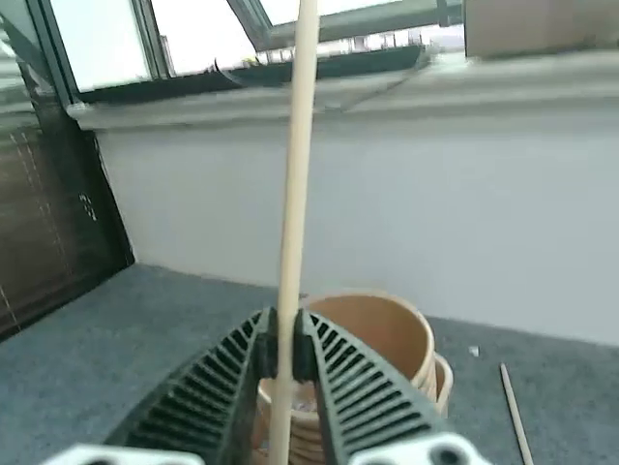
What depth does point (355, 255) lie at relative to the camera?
19.99 inches

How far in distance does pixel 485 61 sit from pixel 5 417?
1.884ft

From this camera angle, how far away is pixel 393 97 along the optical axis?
38.2 cm

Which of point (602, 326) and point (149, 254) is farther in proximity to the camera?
point (149, 254)

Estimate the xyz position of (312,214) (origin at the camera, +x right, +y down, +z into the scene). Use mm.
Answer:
(-9, -22, 513)

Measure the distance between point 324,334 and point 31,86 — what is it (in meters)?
0.647

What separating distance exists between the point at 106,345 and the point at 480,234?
466mm

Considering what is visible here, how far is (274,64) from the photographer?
1.364ft

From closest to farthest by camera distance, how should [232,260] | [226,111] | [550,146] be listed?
[550,146]
[226,111]
[232,260]

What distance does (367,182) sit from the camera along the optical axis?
0.459 m

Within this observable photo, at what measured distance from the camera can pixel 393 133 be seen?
42.1cm

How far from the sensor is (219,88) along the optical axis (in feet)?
1.534

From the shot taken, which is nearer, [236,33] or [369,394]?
[369,394]

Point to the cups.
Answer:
[382,345]

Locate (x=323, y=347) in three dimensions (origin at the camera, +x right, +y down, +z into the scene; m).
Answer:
(0.001, 0.029, 0.109)

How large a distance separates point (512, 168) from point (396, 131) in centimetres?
10.9

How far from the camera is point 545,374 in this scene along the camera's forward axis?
40.3cm

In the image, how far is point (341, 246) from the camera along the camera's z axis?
512 millimetres
